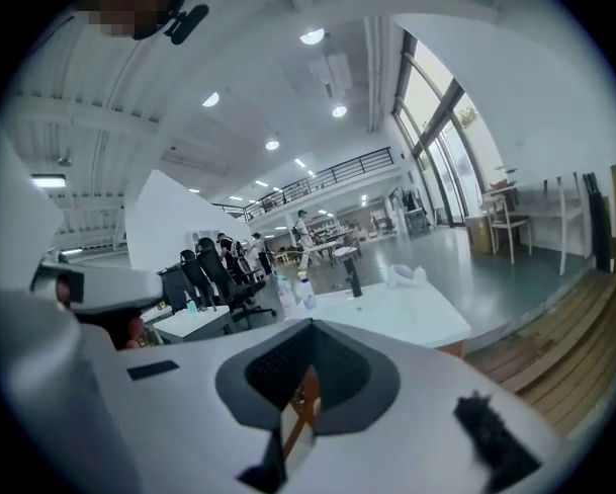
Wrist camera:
<question>Determine whether point (376,200) is positioned at a distance of less than 300 centimetres from the camera.</question>
<answer>No.</answer>
<question>Check: point (407,285) nearer than 24 centimetres to camera?</question>
<answer>No.</answer>
<question>Is the camera closer to point (407,202) than to point (441,153)?</question>
<answer>No.</answer>
<question>Please tell me the depth of point (366,178) as seen from the camera. Answer in a sentence.</question>
<answer>Seen from the camera, point (366,178) lies at a depth of 545 centimetres.</answer>
<question>Tell me the distance from the viewpoint to point (284,171). Answer in a sentence.</question>
<answer>Seen from the camera, point (284,171) lies at a depth of 706 centimetres.</answer>
